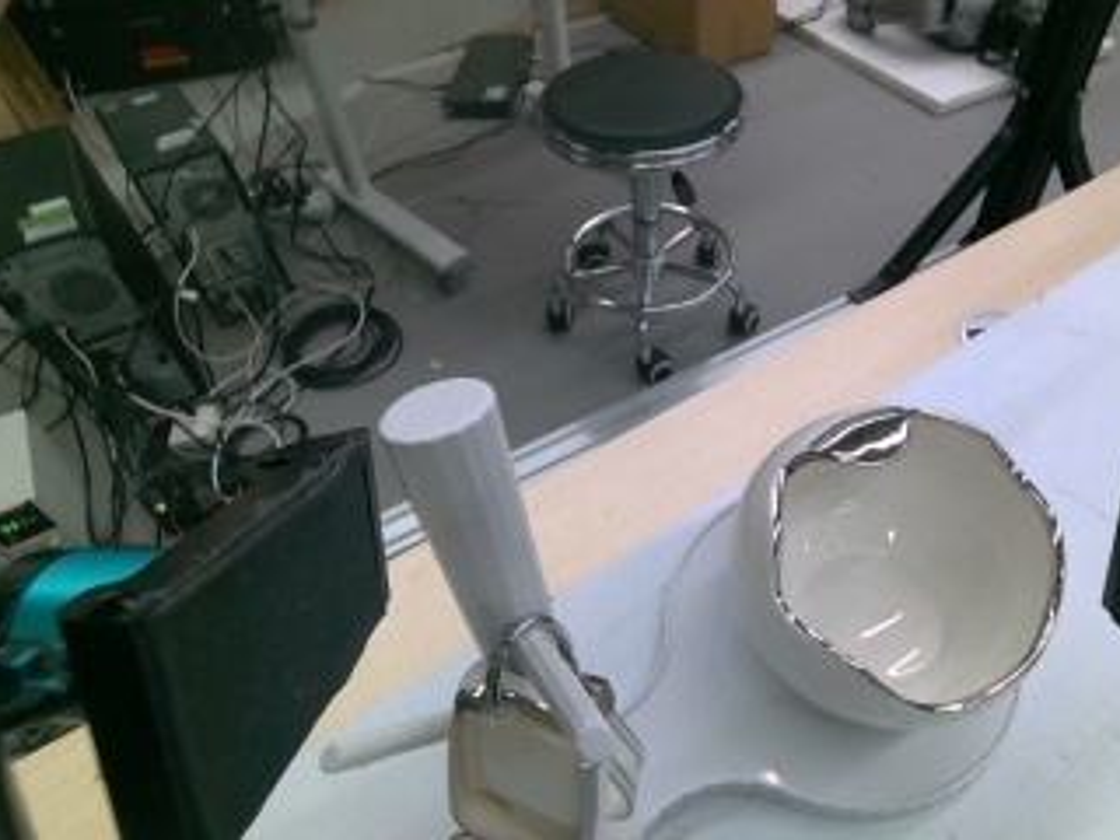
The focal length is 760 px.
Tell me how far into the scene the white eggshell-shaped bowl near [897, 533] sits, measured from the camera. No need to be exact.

0.36 m.

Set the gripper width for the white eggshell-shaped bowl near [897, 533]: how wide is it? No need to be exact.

0.13 m.

